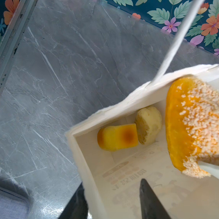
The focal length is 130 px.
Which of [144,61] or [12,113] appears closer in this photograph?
[12,113]

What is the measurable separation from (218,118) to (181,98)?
3.2 cm

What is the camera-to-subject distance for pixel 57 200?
300 mm

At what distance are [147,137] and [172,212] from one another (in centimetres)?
15.9

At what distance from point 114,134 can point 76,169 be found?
147 millimetres

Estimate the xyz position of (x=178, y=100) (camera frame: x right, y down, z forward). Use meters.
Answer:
(0.062, -0.008, 0.113)

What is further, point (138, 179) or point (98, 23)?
point (98, 23)

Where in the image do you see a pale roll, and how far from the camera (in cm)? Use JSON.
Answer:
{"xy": [149, 125], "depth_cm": 27.6}

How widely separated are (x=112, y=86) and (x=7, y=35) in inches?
13.02

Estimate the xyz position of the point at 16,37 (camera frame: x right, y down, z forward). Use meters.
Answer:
(-0.256, -0.184, 0.373)

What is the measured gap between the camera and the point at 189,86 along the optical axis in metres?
0.110

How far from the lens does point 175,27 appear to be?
18.65 inches

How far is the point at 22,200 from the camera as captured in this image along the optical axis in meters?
0.268

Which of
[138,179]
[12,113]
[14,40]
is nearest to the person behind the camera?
[138,179]

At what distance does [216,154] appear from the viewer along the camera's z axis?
10.1 centimetres

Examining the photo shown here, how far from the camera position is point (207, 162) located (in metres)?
0.104

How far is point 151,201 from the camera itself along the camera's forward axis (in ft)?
0.223

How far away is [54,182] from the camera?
1.006 feet
